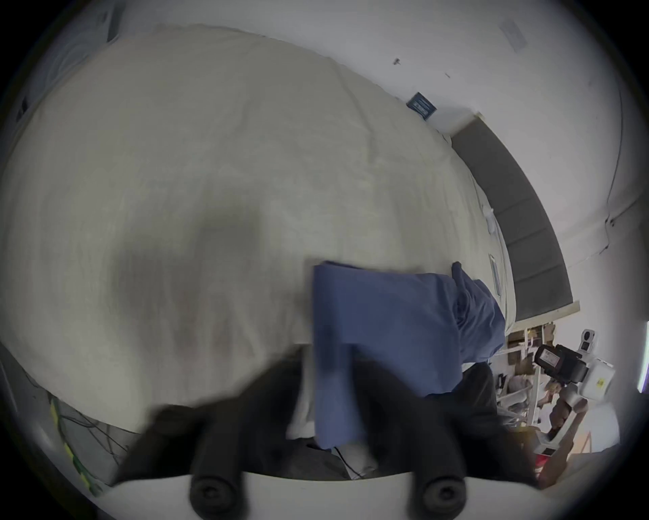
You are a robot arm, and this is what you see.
Query: Of the two, the spot at pixel (446, 231) and the spot at pixel (445, 269), which one is farther back?
Result: In this photo, of the spot at pixel (446, 231) and the spot at pixel (445, 269), the more distant one is the spot at pixel (446, 231).
Query: Tell me the distance from the camera to the spot at pixel (448, 129).
Result: The camera is separated from the spot at pixel (448, 129) by 92 centimeters.
Query: what depth is the spot at pixel (426, 226) at
Result: The camera's distance to the spot at pixel (426, 226) comes out to 29 centimeters.
